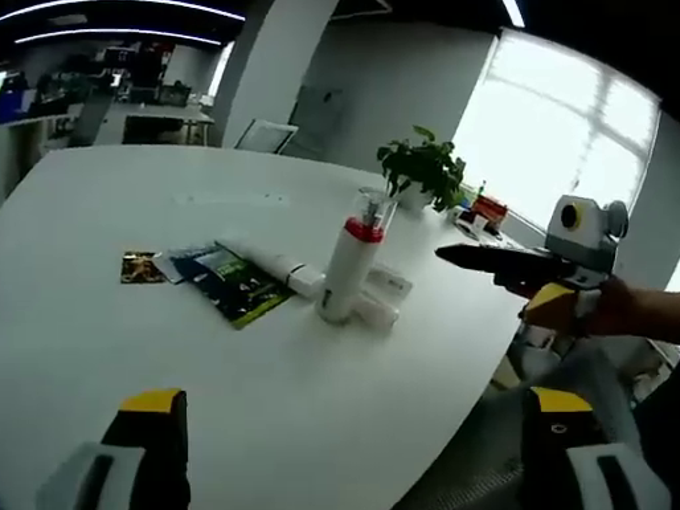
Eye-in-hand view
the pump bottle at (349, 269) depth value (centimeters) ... 31
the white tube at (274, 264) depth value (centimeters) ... 38
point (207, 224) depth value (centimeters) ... 46
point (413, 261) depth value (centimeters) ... 62
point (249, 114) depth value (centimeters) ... 254
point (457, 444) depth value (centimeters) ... 23
